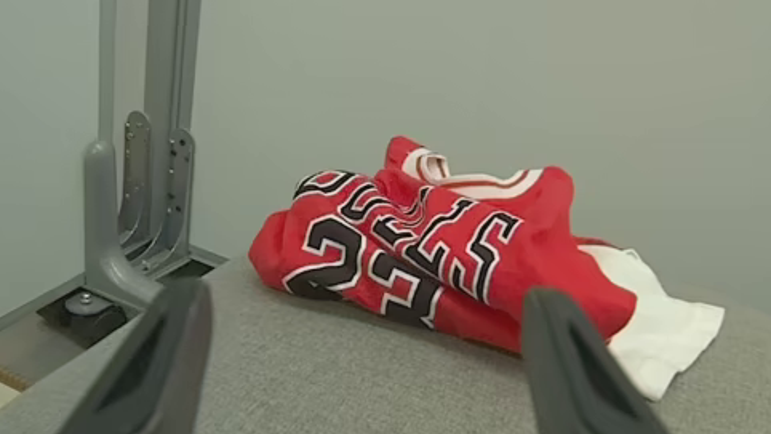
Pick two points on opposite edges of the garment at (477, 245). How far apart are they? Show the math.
Actual span ≈ 25.9 cm
Endpoints: (295, 193), (722, 317)
Span in the image = √((722 - 295)² + (317 - 193)²) = 445 px
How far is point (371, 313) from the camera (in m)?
0.406
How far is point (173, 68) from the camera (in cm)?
82.1
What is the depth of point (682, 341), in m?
0.418
